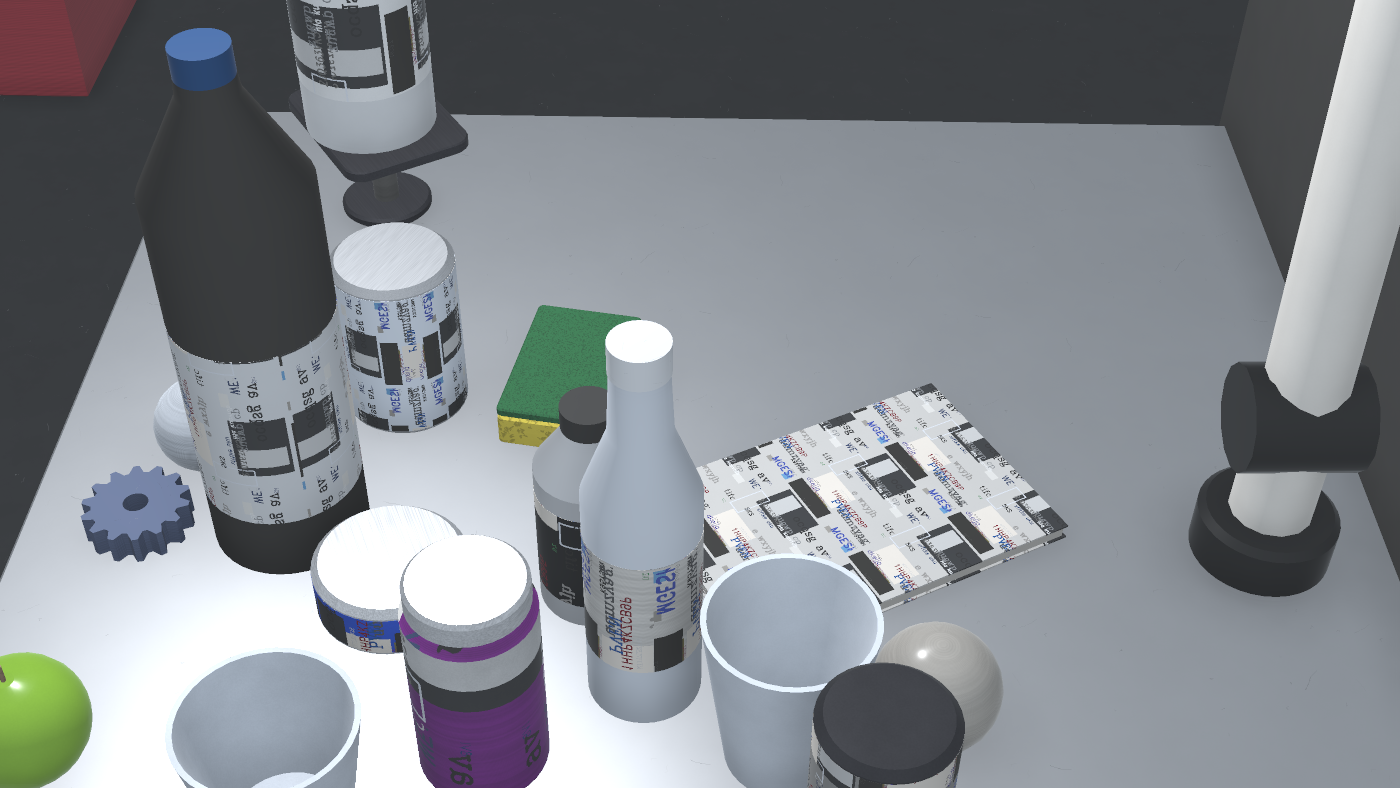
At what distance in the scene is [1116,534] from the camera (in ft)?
3.36

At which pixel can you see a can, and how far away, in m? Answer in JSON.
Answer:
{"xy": [401, 326], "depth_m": 1.025}

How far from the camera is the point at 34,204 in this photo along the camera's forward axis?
8.594ft

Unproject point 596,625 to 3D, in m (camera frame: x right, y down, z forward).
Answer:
(-0.051, 0.115, 0.885)

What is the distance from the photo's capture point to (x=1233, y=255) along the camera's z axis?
4.031 feet

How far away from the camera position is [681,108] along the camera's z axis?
283.4 cm

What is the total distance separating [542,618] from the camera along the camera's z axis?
973 millimetres

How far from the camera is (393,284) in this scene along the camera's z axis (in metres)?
1.02

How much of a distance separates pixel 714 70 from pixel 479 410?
1907 mm

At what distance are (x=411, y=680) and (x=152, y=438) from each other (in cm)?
32.9

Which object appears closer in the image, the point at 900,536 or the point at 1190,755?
the point at 1190,755

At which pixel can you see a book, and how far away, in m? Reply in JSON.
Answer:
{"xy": [877, 500], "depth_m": 1.031}

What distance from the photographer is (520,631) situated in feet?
2.68

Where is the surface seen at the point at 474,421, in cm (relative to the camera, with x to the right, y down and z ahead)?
(-13.8, 1.7, 109.3)

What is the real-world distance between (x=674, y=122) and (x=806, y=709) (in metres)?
0.64

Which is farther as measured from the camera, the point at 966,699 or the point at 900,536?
the point at 900,536

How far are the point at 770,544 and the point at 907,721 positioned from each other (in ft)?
0.81

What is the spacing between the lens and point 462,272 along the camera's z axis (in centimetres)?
120.6

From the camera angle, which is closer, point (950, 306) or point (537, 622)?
point (537, 622)
